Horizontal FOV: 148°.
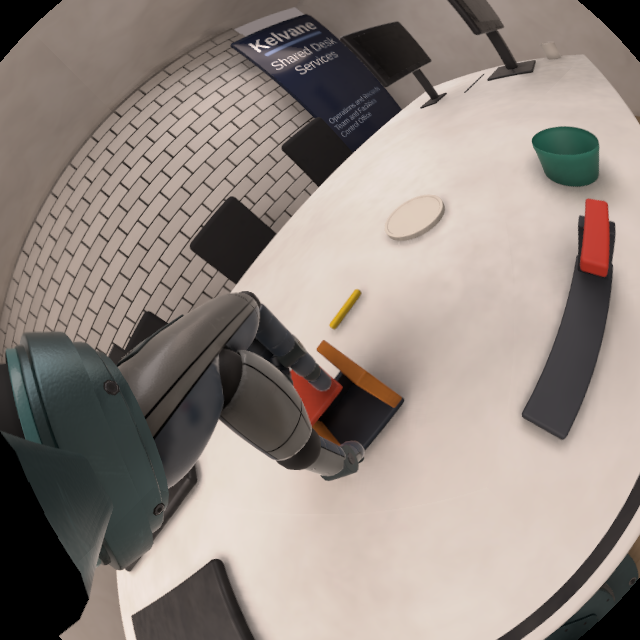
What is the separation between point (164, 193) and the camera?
5.374 feet

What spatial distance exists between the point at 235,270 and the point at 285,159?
4.228 ft

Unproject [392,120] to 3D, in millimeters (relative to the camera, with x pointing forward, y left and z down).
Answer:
(971, -383, -1055)

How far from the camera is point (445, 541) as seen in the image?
117mm

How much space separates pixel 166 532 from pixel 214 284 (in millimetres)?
2027

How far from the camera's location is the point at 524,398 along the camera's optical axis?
0.466ft

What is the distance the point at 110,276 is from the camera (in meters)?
1.602

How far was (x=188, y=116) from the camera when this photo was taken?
146.6 centimetres

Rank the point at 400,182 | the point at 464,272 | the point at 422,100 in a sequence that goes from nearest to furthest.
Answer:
the point at 464,272, the point at 400,182, the point at 422,100

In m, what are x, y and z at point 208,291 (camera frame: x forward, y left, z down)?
(2.092, 1.016, -0.260)

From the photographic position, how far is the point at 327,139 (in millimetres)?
1622

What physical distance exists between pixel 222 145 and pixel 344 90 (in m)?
1.375

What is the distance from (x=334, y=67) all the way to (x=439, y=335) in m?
2.979

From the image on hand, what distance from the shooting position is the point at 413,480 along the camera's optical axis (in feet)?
0.556

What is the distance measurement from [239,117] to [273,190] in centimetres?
84.5

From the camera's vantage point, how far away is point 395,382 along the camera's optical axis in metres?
0.242

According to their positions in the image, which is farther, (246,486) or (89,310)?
(89,310)

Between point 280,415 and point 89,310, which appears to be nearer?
point 280,415

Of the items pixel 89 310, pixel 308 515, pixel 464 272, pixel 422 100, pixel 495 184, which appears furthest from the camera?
pixel 89 310

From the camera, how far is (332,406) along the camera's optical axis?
0.868ft

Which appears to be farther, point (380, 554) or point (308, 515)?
point (308, 515)

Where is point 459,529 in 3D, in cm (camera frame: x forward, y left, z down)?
(11.7, -10.5, 15.8)

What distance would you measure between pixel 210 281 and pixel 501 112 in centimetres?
229.0
